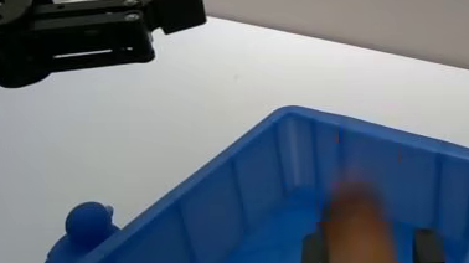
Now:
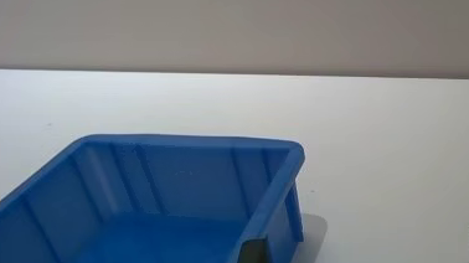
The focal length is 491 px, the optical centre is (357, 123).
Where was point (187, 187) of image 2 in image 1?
[378, 180]
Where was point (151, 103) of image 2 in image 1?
[331, 73]
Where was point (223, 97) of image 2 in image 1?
[403, 81]
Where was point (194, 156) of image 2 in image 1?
[395, 151]
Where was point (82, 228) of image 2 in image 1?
[269, 196]
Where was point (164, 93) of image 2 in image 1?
[343, 65]
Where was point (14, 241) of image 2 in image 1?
[217, 199]
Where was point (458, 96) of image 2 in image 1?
out of view
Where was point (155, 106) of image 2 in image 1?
[335, 77]
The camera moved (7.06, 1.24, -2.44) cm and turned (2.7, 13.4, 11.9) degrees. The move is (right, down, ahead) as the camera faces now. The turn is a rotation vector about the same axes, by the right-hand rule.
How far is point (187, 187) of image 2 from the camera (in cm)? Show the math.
Same point in image 1: (378, 180)
Lens distortion: small
Without the rotation = (378, 180) rotated by (-2.7, -13.4, -11.9) degrees = (277, 211)
Parallax in x = 277 - 187 = 90 px
Pixels from centre = 277 - 357 = -80 px
Depth = (focal length × move right - pixels from centre × move ahead) / parallax = (491 × 7.06 - (-80) × (-2.44)) / 90 = (3466.46 - 195.2) / 90 = 3271.26 / 90 = 36.3 cm
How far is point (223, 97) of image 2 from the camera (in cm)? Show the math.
Same point in image 1: (403, 81)
Lens distortion: small
Without the rotation = (403, 81) rotated by (-2.7, -13.4, -11.9) degrees = (281, 107)
Parallax in x = 281 - 223 = 58 px
Pixels from centre = 281 - 357 = -76 px
Depth = (focal length × move right - pixels from centre × move ahead) / parallax = (491 × 7.06 - (-76) × (-2.44)) / 58 = (3466.46 - 185.44) / 58 = 3281.02 / 58 = 56.6 cm
